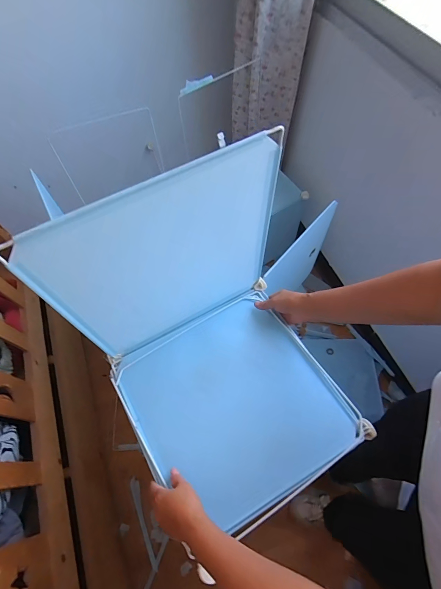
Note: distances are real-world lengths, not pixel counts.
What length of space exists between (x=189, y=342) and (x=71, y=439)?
0.773 meters

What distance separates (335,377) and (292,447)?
32.73 inches

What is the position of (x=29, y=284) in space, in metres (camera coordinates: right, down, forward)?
(-0.226, -0.008, 0.346)

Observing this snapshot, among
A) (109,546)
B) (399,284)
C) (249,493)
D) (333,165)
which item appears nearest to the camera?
(399,284)

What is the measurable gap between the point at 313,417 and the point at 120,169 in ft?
5.158

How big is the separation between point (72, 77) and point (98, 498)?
163.8cm

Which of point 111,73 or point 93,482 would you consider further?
point 111,73

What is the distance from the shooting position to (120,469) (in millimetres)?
1106

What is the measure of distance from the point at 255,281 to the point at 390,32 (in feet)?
2.220

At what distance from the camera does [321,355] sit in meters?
1.335

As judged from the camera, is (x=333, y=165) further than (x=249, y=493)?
Yes

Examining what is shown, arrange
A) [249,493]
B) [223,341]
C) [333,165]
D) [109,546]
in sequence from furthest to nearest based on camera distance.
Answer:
[333,165], [109,546], [223,341], [249,493]

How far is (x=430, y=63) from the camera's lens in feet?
2.389

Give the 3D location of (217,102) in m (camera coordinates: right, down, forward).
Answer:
(-0.017, -0.731, 1.247)

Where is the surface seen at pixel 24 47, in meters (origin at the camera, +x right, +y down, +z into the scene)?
(-0.716, -0.877, 1.163)

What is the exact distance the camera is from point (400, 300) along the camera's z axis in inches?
16.47

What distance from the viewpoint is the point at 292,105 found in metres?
1.298

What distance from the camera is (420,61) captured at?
29.42 inches

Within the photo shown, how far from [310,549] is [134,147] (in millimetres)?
1865

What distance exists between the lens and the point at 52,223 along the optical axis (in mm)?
309

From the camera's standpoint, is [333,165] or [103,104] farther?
[103,104]

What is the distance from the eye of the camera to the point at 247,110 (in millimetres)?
1322

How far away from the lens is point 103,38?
1163mm
